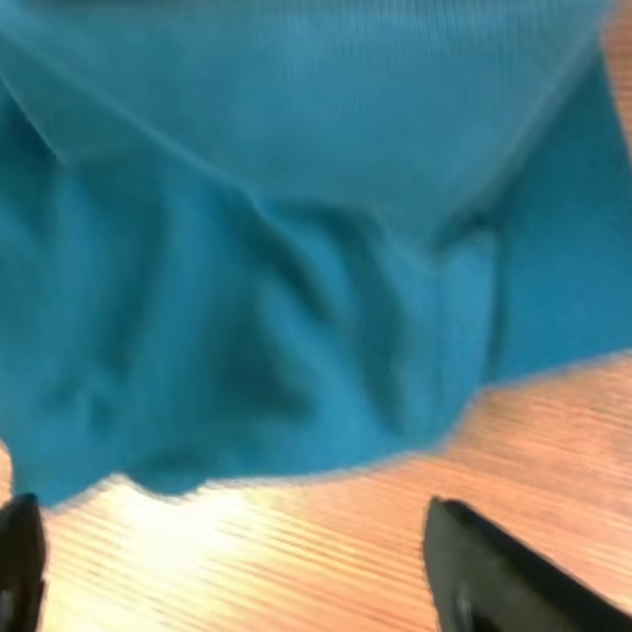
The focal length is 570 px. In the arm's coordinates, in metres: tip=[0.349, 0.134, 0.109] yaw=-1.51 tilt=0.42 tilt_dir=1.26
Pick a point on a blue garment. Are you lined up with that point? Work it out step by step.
Blue garment: pixel (258, 216)
Going straight down, the gripper lands at: (357, 361)
Offset right in the image ≈ -0.031 m
Offset up in the image ≈ 0.041 m
Image right, in the arm's axes = (cos(yaw), sin(yaw)) = (cos(-1.51), sin(-1.51)) = (0.061, -0.998)
Image up, in the arm's axes = (-sin(yaw), cos(yaw)) = (0.998, 0.061)
Move = offset right * image right + offset up * image up = -0.031 * (0.061, -0.998) + 0.041 * (0.998, 0.061) = (0.039, 0.033) m
Goal = tip + move = (0.349, 0.134) + (0.039, 0.033) = (0.388, 0.167) m
Distance to move = sqrt(0.039^2 + 0.033^2) = 0.051 m
Lined up (within 0.02 m)? 0.051 >= 0.02, so no
